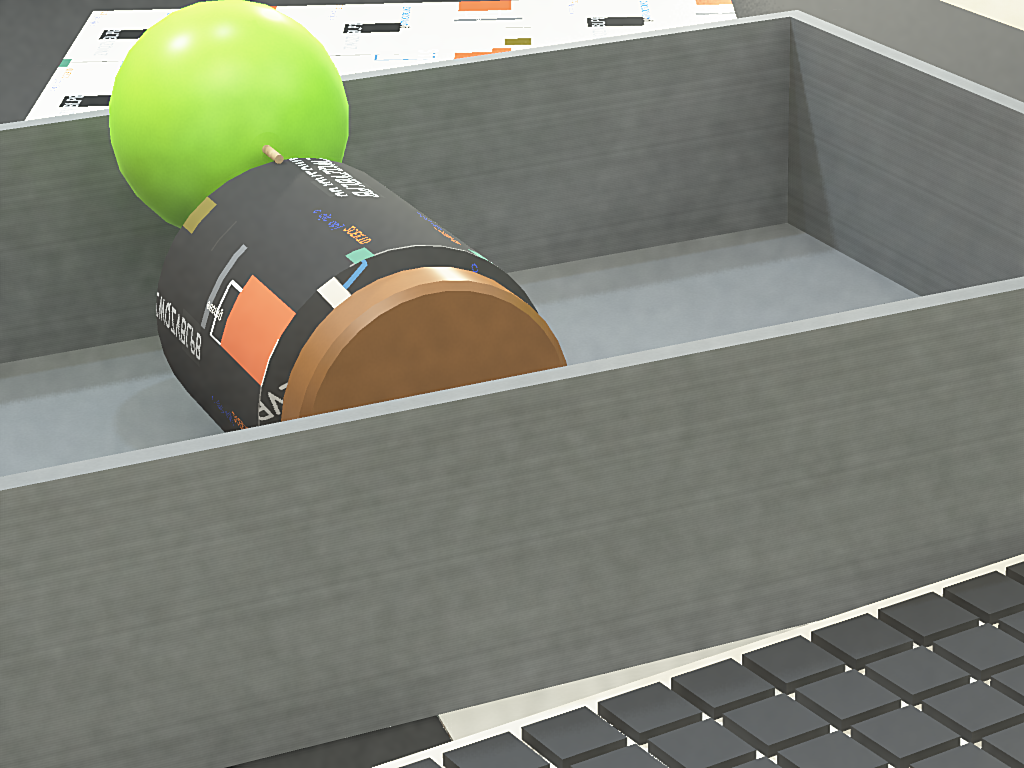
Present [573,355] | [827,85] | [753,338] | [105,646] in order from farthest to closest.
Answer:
1. [827,85]
2. [573,355]
3. [753,338]
4. [105,646]

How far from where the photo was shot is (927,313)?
1.964ft

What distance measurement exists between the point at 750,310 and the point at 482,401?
262 mm

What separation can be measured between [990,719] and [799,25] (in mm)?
366

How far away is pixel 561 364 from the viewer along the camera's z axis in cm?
63.3

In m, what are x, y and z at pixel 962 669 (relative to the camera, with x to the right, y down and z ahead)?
(0.098, 0.062, 0.562)

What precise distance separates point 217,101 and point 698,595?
0.659 ft

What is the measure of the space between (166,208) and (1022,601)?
10.50 inches

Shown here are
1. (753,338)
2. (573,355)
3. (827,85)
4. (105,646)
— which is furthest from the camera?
(827,85)

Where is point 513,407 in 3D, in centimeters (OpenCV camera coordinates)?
(0.0, 0.5, 56.0)

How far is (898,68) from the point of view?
2.622 ft

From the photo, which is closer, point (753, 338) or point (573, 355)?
point (753, 338)

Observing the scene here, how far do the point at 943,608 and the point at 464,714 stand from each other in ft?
0.364

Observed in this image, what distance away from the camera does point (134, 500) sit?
1.736 feet

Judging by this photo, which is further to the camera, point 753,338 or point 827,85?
point 827,85

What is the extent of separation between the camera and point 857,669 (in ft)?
1.848

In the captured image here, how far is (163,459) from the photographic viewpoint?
0.529 metres

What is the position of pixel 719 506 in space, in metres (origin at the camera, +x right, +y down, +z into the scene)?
(0.048, 0.028, 0.592)

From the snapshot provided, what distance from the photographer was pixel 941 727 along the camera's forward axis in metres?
0.534

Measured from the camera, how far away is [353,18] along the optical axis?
3.868 feet

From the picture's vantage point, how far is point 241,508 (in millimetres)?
540

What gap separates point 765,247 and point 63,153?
9.37 inches

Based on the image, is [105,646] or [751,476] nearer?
[105,646]
